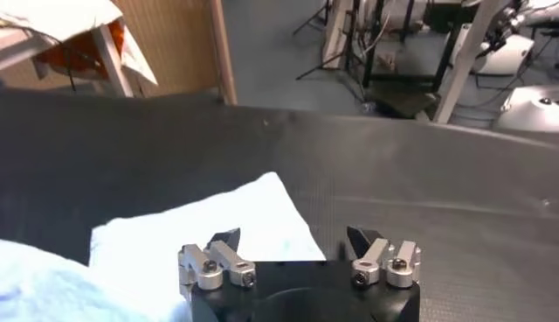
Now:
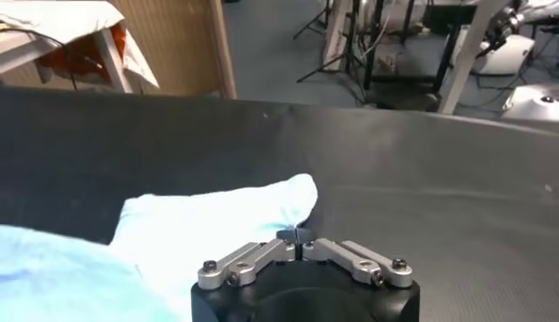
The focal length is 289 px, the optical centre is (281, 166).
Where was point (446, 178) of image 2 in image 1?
[445, 191]
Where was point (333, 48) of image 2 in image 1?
[332, 46]
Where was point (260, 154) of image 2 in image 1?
[260, 163]
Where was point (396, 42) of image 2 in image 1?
[395, 40]
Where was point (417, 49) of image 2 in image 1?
[416, 47]
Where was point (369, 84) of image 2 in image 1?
[368, 82]
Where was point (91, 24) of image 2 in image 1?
[89, 20]
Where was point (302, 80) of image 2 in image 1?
[301, 77]
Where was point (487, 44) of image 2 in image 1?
[487, 44]
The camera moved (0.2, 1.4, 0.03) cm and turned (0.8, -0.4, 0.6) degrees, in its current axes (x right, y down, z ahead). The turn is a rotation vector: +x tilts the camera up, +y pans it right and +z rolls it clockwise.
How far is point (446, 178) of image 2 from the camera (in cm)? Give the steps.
Same point in image 1: (445, 191)
Lens distortion: small
Without the rotation = (445, 191) rotated by (-0.8, 0.4, -0.6) degrees = (448, 193)
Disparity in y = 193 - 178 = 15 px
Pixels from centre = 193 - 166 = 27 px
Depth = (focal length · move down - pixels from centre · move ahead) / disparity = (289 · 1.4 - 27 · 0.03) / 15 = (404.6 - 0.81) / 15 = 403.79 / 15 = 26.9 cm
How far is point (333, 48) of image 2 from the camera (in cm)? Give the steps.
Same point in image 1: (332, 46)
Lens distortion: small
Without the rotation = (332, 46) rotated by (-0.8, 0.4, -0.6) degrees = (333, 50)
Disparity in y = 50 - 48 = 2 px, too small to triangulate
Estimated depth ≈ 218.0 cm
